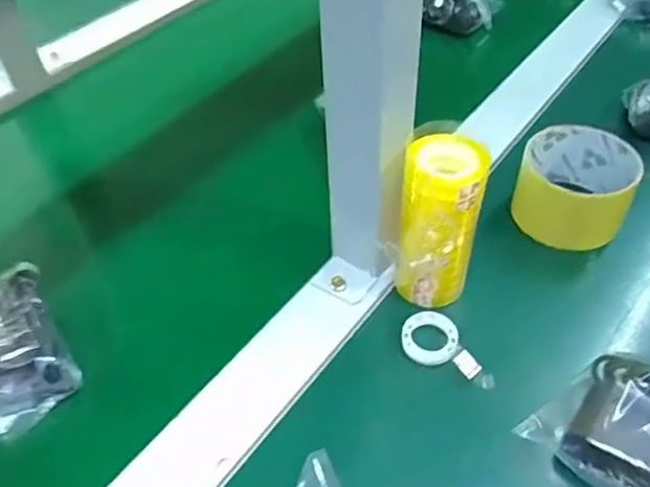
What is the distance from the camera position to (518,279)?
0.531 m

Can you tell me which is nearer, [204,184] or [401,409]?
[401,409]

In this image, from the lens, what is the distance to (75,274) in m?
0.594

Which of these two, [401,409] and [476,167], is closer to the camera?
[476,167]

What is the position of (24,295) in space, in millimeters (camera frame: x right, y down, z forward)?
(-203, 35, 408)

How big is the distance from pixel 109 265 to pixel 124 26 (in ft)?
0.936

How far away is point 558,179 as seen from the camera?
19.29 inches

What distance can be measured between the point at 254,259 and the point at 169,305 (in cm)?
9.9

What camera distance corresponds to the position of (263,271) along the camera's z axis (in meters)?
0.575

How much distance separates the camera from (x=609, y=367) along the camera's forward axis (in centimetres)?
35.9

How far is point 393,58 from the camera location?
0.320m

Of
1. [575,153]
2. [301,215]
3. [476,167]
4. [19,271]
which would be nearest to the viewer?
[476,167]

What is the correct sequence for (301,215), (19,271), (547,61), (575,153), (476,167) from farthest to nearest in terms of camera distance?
(547,61)
(301,215)
(575,153)
(19,271)
(476,167)

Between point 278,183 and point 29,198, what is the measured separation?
0.303m

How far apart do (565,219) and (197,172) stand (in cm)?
34.4

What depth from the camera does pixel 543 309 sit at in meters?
0.534

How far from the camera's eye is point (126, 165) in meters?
0.603

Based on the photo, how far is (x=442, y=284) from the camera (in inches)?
15.76

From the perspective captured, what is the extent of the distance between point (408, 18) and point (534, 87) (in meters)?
0.330

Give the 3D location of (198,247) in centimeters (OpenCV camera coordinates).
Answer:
(-12.4, 0.4, 59.2)

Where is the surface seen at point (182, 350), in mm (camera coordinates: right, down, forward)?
(-139, 105, 590)

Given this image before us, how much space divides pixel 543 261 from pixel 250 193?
274 millimetres

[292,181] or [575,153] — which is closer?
[575,153]
